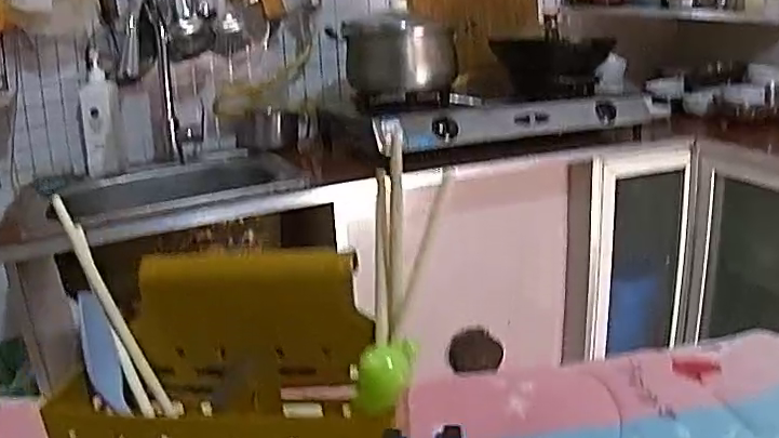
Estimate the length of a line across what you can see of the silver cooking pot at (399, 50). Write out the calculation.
Physical size ≈ 23.1 cm
Edge pixels: (346, 69), (451, 43)
Size in the image = √((451 - 346)² + (69 - 43)²) = 108 px
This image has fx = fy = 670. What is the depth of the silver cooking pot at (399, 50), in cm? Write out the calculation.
Depth = focal length × physical size / size in the image = 670 × 23.1 / 108 = 143.3 cm
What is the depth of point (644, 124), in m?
1.591
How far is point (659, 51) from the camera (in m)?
2.035
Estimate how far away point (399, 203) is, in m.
0.295
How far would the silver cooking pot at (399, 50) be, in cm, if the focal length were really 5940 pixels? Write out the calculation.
Depth = focal length × physical size / size in the image = 5940 × 23.1 / 108 = 1270.5 cm
